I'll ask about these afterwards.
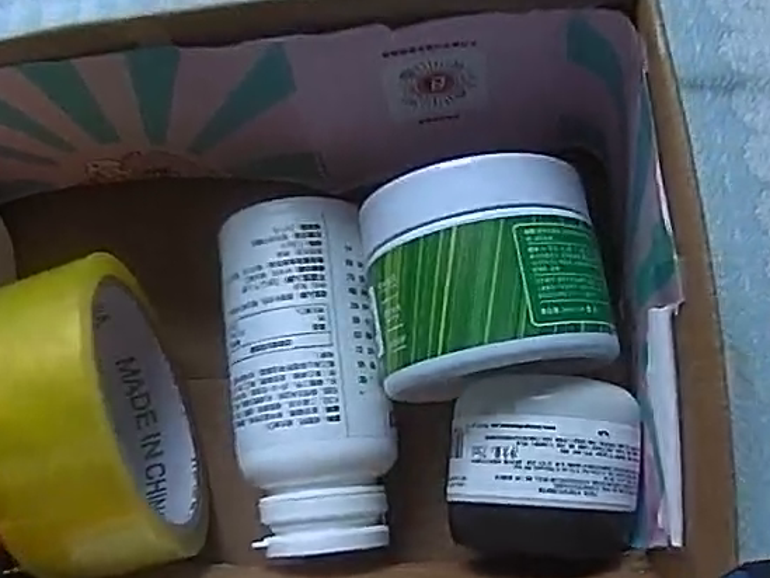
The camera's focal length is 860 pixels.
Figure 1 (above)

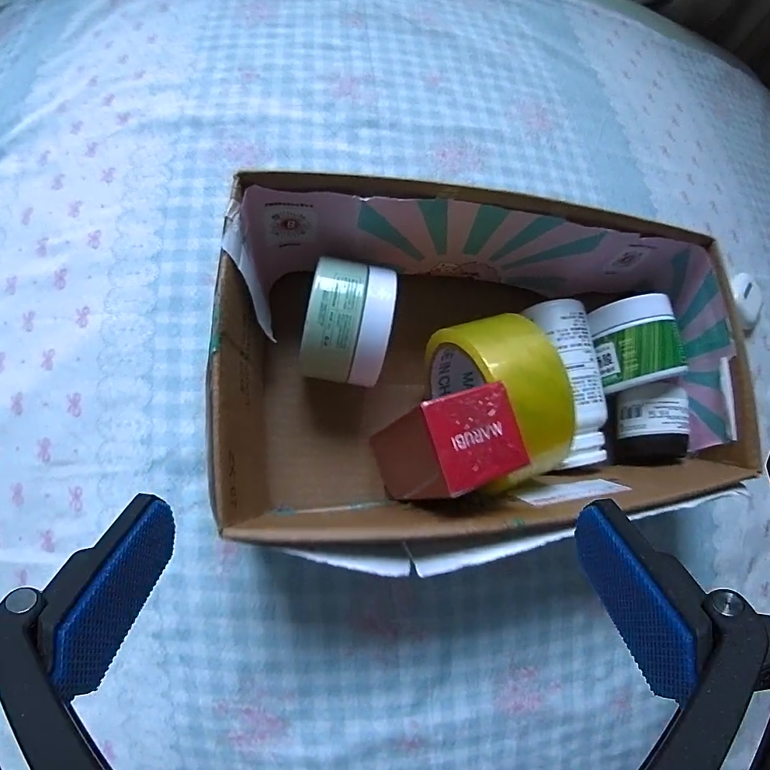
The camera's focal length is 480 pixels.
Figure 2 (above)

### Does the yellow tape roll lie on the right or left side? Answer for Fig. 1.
Left.

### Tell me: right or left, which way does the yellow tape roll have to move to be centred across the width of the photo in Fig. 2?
Left.

